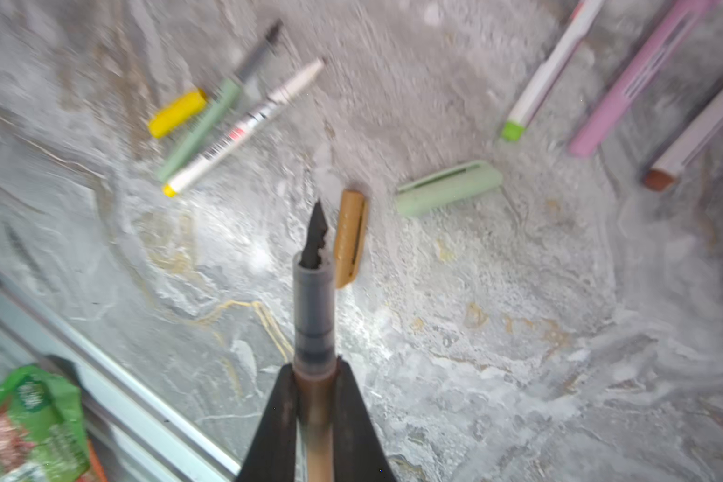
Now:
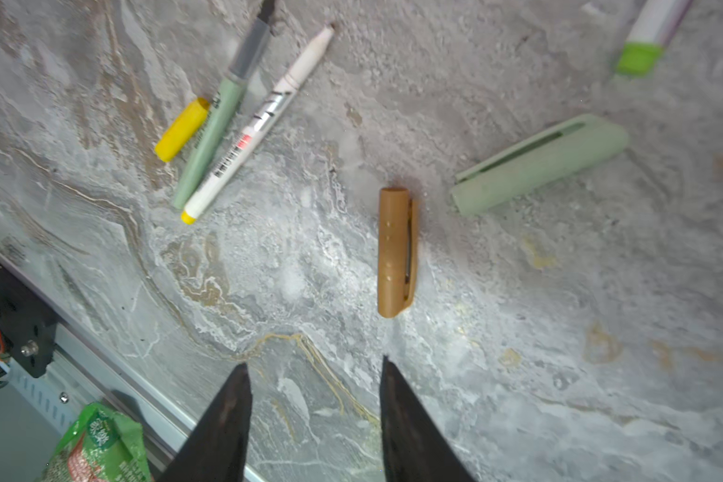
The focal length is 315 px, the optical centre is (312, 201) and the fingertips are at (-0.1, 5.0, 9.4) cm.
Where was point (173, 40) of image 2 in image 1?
[179, 34]
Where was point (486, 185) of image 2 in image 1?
[416, 197]
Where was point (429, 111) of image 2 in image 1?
[384, 138]
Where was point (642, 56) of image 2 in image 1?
[515, 130]
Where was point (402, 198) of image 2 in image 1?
[358, 199]
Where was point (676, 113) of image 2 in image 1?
[528, 168]
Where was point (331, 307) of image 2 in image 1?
[289, 280]
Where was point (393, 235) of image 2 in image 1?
[348, 226]
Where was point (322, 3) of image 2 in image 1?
[317, 40]
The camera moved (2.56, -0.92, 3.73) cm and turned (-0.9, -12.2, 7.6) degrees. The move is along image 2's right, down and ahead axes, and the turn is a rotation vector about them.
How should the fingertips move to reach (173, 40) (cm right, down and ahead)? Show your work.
Match in image 1: (179, 34)
Lens distortion: small
With the camera's turn undone = (179, 34) rotated by (0.9, 12.2, -7.6) degrees = (232, 53)
Disparity in x = 232 − 173 = 59 px
Pixels from centre = 232 − 312 = -80 px
Depth = (focal length × move right − pixels from centre × move ahead) ÷ disparity = (315 × 2.56 − (-80) × 3.73) ÷ 59 = (806.4 − (-298.4)) ÷ 59 = 1104.8 ÷ 59 = 18.7 cm
Right of the camera ≈ -8.3 cm
Down from the camera ≈ -8.9 cm
From the fingertips = (right, down, depth) − fingertips = (-8.3, -8.9, 18.7) − (-0.1, 5.0, 9.4) = (-8.2, -13.9, 9.3) cm
Between the fingers? no
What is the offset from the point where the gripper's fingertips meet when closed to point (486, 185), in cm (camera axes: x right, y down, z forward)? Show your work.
Match in image 1: (416, 197)
Lens distortion: small, but non-square pixels can throw off triangulation
Estimated depth ≈ 12.5 cm
Right of the camera = (x − centre x) × depth ÷ focal length = (486 − 312) × 12.5 ÷ 315 = 6.9 cm
Down from the camera = (y − centre y) × depth ÷ focal length = (185 − 201) × 12.5 ÷ 315 = -0.6 cm
From the fingertips = (right, down, depth) − fingertips = (6.9, -0.6, 12.5) − (-0.1, 5.0, 9.4) = (7.0, -5.6, 3.1) cm
Between the fingers? no
